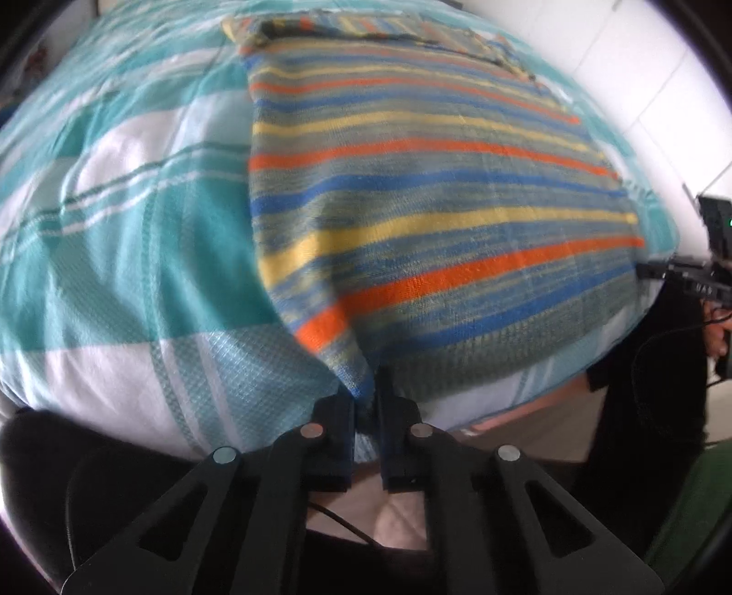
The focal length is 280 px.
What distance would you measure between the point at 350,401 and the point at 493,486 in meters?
0.06

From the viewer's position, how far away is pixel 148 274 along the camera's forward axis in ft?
0.30

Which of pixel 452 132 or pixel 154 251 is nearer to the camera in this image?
pixel 154 251

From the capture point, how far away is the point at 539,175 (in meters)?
0.15

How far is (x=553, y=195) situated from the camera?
14.6 cm

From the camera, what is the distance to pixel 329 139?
129 millimetres

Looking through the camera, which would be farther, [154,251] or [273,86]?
[273,86]

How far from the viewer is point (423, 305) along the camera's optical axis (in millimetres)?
116

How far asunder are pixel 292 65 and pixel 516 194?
0.18 m

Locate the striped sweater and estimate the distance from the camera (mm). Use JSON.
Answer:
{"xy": [435, 192], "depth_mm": 126}

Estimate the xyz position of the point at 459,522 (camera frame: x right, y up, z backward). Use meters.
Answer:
(0.020, -0.046, -0.042)

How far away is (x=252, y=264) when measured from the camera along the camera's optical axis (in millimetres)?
106

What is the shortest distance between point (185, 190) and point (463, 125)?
167 millimetres

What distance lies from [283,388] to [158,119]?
0.622 ft

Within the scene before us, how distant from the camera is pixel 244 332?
100 millimetres

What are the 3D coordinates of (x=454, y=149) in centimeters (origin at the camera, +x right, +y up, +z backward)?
(5.4, 8.8, -13.9)

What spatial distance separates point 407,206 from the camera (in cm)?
12.2

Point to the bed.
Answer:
(114, 238)

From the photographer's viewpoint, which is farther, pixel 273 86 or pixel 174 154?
pixel 273 86
